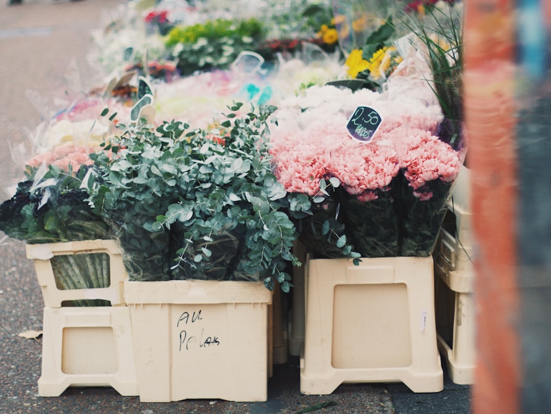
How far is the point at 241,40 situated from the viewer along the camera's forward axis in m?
5.28

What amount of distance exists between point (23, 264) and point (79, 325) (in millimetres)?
1598

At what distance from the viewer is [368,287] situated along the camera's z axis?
259 centimetres

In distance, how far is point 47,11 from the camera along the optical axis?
14989mm

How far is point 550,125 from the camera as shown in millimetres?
954

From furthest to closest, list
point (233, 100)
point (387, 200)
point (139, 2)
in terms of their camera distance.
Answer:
1. point (139, 2)
2. point (233, 100)
3. point (387, 200)

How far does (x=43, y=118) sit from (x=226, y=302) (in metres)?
1.67

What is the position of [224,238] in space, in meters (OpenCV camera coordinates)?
(-0.18, 0.11, 2.38)

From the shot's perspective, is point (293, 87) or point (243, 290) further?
point (293, 87)

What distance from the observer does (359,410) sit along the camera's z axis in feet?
8.43

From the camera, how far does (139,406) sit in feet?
8.69

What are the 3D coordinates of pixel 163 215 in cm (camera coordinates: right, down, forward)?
(-39, 3, 240)

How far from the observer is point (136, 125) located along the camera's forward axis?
286cm

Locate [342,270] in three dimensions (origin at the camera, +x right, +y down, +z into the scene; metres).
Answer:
(0.25, 0.23, 2.54)

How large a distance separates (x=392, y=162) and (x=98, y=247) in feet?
3.75

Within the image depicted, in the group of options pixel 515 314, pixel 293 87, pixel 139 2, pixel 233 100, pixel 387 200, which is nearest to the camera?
pixel 515 314

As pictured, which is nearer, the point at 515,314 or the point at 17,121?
the point at 515,314

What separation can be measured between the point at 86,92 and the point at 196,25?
166 centimetres

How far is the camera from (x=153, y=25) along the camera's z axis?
6.19 metres

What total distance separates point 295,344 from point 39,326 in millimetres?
1284

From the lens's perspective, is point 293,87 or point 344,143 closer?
point 344,143

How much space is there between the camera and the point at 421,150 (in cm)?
239

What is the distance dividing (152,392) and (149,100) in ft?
4.10
